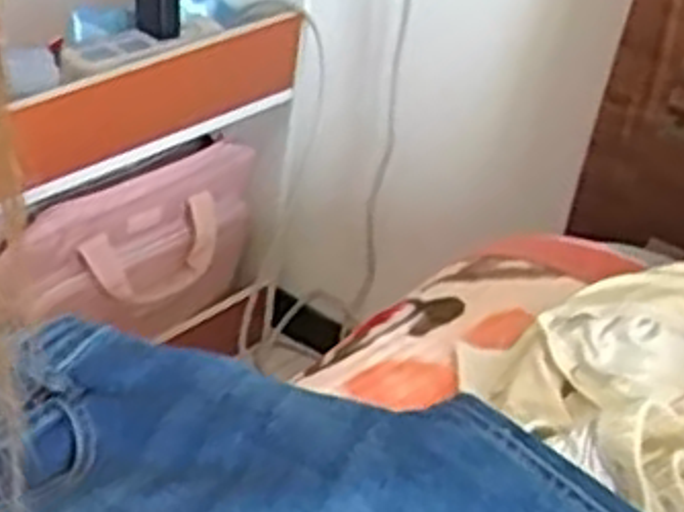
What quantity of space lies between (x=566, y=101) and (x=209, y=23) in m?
0.411

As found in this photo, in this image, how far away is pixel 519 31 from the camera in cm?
117.8

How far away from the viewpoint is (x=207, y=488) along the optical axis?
585 mm

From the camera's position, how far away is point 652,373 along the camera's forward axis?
79.2 centimetres

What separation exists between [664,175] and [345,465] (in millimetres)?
623

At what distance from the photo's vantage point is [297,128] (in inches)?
53.02

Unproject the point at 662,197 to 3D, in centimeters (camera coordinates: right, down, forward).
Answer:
(28.1, -5.1, 112.1)

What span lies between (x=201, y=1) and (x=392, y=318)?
547 millimetres

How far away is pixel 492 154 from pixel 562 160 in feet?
0.280

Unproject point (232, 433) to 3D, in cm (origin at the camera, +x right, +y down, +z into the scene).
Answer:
(-5.6, 9.1, 61.1)

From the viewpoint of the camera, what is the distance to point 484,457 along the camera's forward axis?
23.68 inches

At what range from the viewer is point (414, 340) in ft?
2.944

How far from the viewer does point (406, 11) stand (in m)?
1.246

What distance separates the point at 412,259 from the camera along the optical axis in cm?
132.6

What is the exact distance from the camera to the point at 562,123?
1155 mm

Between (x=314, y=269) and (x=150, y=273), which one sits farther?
(x=314, y=269)

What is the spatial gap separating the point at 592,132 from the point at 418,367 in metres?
0.373

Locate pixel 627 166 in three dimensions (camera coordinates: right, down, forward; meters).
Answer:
(0.253, -0.080, 1.127)

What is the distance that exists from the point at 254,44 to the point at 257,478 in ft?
2.669

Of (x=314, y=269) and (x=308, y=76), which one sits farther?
(x=314, y=269)
